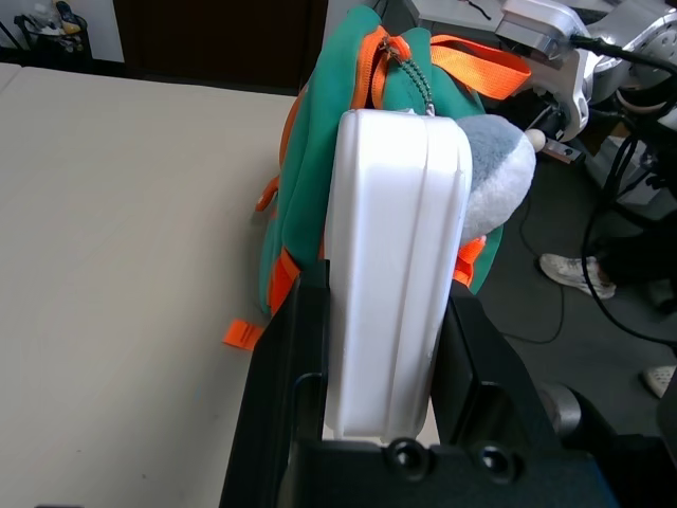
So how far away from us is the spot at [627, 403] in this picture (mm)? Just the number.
1425

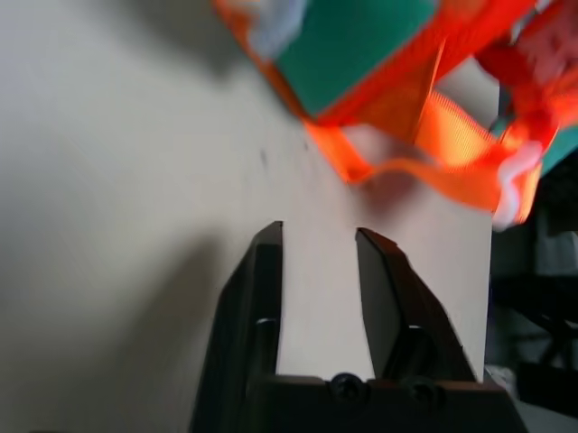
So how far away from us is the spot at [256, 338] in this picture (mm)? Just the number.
79

